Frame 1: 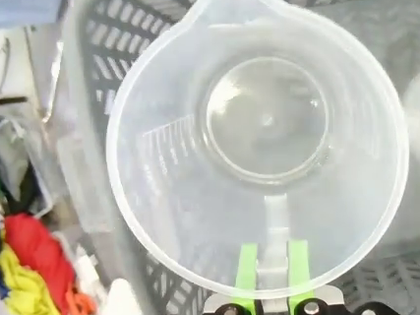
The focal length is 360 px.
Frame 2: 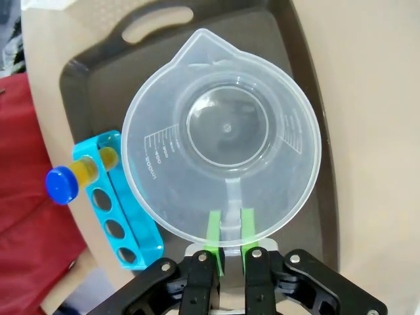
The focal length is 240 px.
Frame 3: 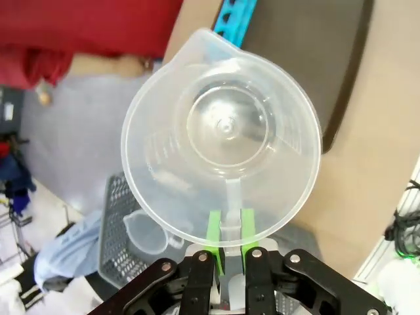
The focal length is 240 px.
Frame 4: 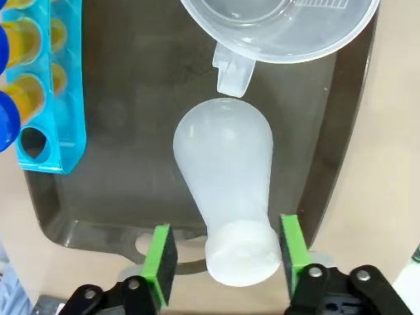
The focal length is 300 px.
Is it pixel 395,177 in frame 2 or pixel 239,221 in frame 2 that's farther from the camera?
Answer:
Pixel 395,177 in frame 2
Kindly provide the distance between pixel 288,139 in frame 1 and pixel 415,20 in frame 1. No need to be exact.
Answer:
14 cm
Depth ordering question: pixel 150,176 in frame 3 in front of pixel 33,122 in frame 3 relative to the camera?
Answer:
Yes
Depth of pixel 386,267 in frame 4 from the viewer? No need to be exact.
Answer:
38 cm
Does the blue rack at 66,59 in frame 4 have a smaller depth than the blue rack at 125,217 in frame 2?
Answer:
Yes
